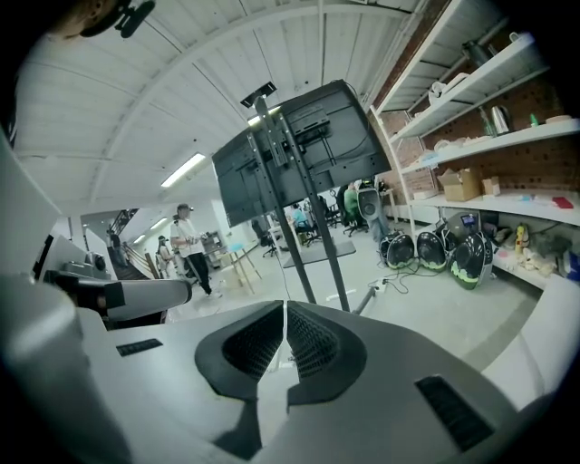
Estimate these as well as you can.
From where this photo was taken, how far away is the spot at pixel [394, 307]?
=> 2.8 feet
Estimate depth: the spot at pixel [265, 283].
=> 7.4 feet
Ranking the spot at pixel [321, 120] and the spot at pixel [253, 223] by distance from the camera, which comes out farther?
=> the spot at pixel [253, 223]
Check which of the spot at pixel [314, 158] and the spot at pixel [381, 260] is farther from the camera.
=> the spot at pixel [381, 260]
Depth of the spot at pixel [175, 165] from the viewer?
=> 7.8 feet
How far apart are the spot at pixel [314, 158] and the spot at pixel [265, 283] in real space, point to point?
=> 6.7 feet
